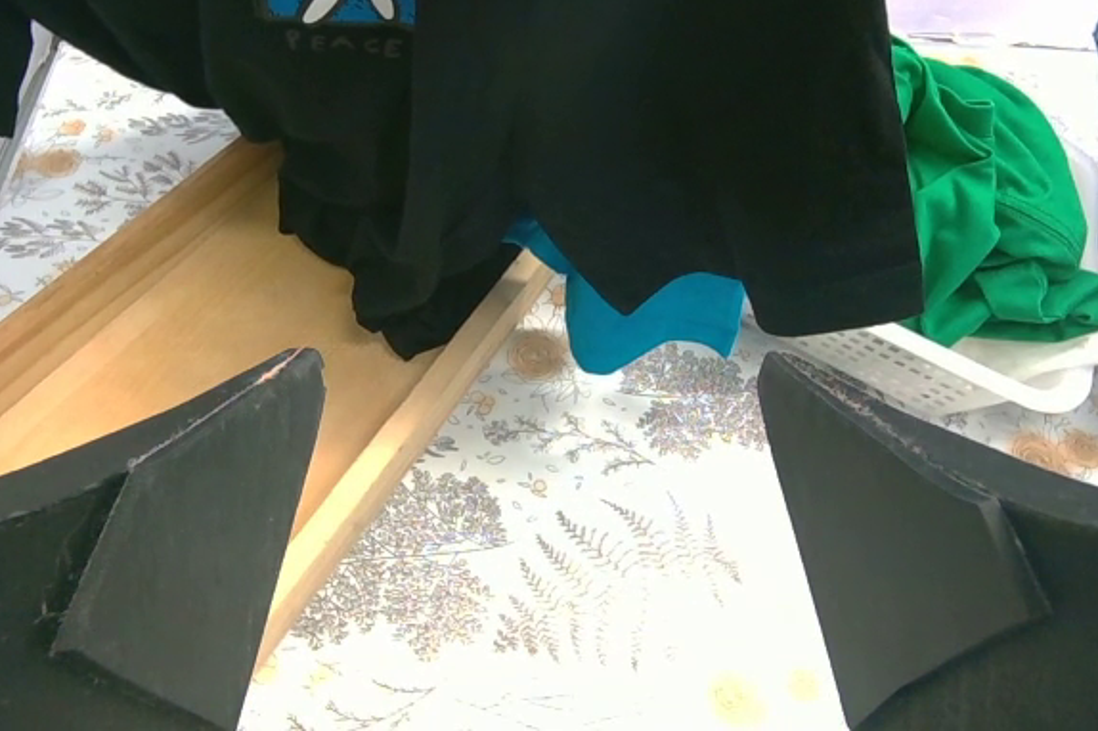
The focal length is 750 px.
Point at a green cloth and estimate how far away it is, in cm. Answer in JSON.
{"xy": [993, 190], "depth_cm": 42.2}
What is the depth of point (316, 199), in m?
0.49
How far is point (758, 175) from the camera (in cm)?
26.4
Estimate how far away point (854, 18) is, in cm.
21.8
